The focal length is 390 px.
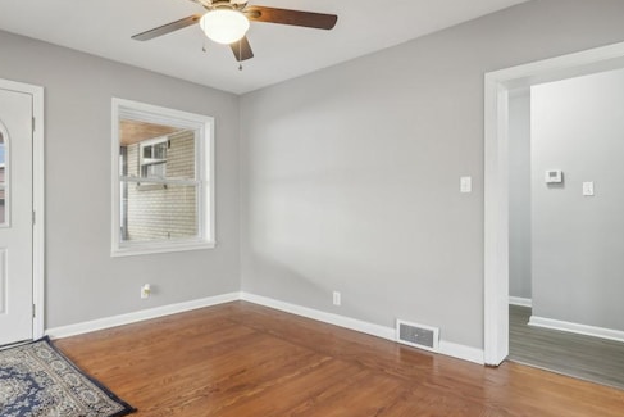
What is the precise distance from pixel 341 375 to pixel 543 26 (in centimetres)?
267

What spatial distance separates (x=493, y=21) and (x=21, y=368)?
410 centimetres

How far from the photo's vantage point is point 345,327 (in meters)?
3.74

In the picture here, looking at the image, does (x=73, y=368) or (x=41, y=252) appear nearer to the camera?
(x=73, y=368)

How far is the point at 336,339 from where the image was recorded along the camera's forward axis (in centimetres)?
341

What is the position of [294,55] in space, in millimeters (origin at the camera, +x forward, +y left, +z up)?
(3557, 174, 1377)

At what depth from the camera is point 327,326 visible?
378cm

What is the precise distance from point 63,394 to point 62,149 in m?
2.00

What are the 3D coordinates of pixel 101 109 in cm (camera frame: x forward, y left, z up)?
(345, 194, 91)

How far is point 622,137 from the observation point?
3.60 metres

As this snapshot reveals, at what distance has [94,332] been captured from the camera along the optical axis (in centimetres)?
333

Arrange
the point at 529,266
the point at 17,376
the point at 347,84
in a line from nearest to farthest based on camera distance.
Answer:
1. the point at 17,376
2. the point at 347,84
3. the point at 529,266

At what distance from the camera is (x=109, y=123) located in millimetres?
3503

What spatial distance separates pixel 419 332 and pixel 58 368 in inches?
106

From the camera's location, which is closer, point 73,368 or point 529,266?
point 73,368

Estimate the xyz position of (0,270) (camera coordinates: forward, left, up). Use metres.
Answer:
(2.86, 2.44, -0.48)

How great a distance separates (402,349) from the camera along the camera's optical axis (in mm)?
3225

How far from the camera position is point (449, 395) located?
2.46 m

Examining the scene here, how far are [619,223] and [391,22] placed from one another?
2.60 m

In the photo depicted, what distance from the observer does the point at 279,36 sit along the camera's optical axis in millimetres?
3128

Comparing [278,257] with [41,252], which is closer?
[41,252]

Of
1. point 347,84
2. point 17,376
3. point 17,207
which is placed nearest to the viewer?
point 17,376

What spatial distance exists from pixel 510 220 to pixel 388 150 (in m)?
2.46
